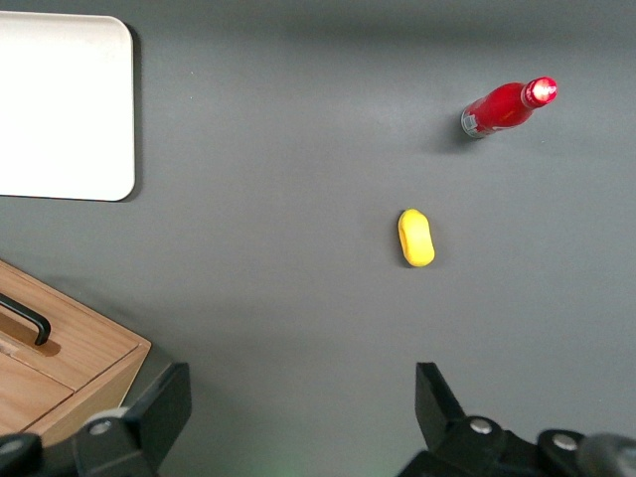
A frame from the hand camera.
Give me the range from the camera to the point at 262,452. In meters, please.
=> about 0.636 m
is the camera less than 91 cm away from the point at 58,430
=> yes
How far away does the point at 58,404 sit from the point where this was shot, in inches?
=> about 16.6 in
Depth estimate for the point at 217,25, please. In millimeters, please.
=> about 546 mm
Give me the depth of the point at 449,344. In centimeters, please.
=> about 60.4 cm
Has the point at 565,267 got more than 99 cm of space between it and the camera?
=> no
